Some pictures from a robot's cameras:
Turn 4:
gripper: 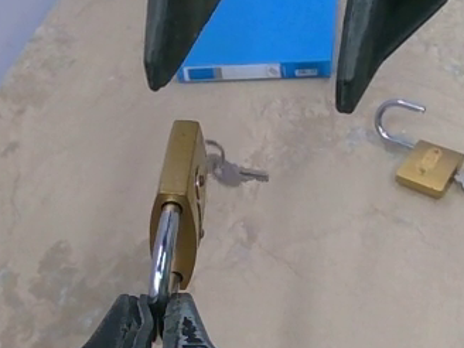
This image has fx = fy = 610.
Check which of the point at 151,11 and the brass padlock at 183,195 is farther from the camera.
point at 151,11
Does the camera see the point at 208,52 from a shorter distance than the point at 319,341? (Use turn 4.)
nope
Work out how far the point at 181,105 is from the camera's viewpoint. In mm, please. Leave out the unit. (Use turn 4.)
632
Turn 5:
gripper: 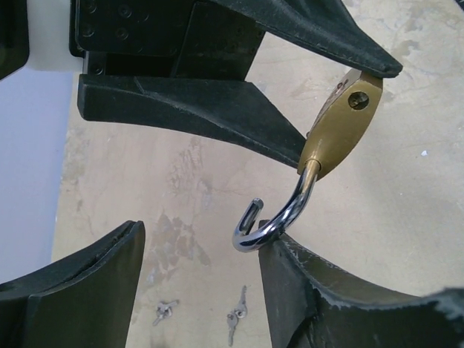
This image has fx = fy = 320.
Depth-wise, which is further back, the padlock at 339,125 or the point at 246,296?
point at 246,296
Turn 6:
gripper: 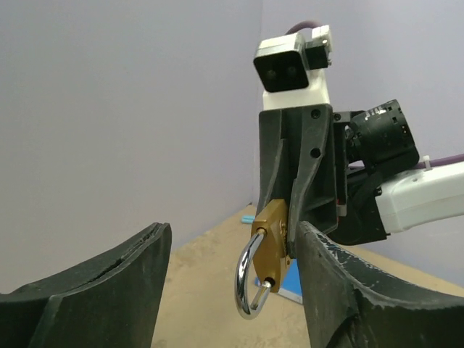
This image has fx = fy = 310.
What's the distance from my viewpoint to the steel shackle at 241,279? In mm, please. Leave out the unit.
157
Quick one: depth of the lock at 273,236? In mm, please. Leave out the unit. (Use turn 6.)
183
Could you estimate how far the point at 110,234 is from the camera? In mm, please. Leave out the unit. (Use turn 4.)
537
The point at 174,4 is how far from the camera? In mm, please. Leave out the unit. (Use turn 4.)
197
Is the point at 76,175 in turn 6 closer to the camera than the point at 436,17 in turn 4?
yep
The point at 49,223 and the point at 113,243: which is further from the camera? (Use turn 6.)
point at 113,243
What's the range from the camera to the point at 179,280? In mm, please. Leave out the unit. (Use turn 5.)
416
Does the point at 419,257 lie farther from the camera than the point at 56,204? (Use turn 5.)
nope
